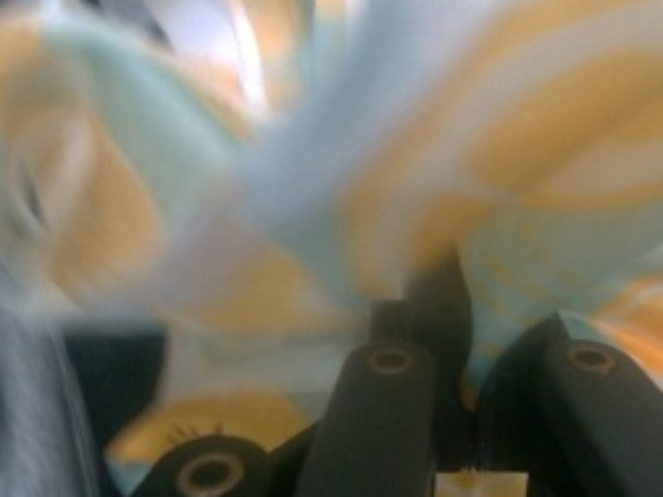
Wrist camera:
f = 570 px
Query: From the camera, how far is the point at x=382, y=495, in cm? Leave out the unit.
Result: 5.6
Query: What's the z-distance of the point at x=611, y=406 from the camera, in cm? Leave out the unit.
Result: 6.5
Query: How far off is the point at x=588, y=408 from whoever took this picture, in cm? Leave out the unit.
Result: 6.6
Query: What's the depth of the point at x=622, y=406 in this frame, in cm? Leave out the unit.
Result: 6.5
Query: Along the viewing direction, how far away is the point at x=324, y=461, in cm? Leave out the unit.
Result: 6.0
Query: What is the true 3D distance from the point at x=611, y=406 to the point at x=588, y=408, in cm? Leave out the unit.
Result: 0.3
